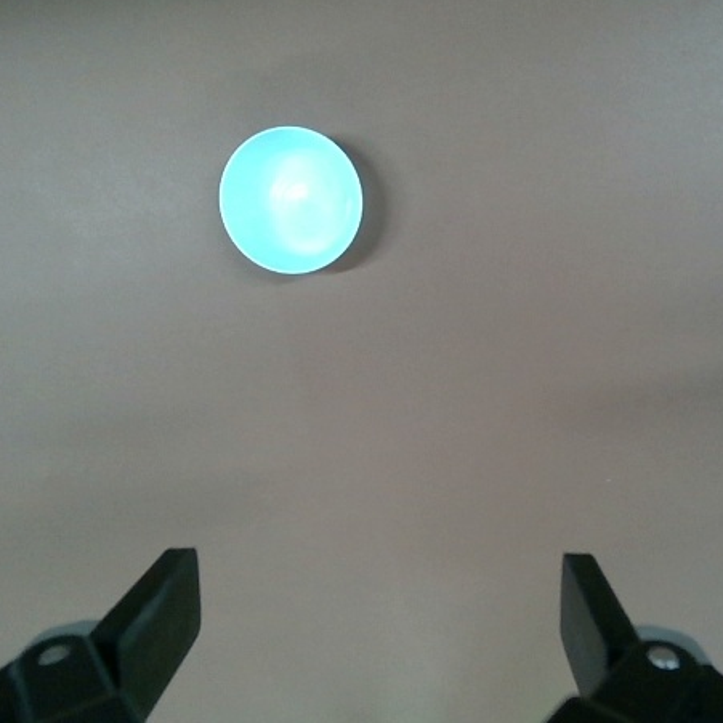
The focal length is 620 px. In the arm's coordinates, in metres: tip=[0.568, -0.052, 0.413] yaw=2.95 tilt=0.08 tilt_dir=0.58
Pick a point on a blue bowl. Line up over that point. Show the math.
Blue bowl: pixel (289, 185)
Going straight down, the gripper lands at: (437, 327)
Offset right in the image ≈ -0.130 m
Offset up in the image ≈ 0.130 m
Image right, in the arm's axes = (cos(yaw), sin(yaw)) = (cos(2.95), sin(2.95)) = (-0.982, 0.190)
Image up, in the arm's axes = (-sin(yaw), cos(yaw)) = (-0.190, -0.982)
Move = offset right × image right + offset up × image up = -0.130 × (-0.982, 0.190) + 0.130 × (-0.190, -0.982) = (0.103, -0.152) m
Target = tip + move = (0.568, -0.052) + (0.103, -0.152) = (0.671, -0.204) m
Distance to move = √(0.103² + (-0.152)²) = 0.184 m
Lined up before the move (within 0.02 m)? 0.184 ≥ 0.02, so no
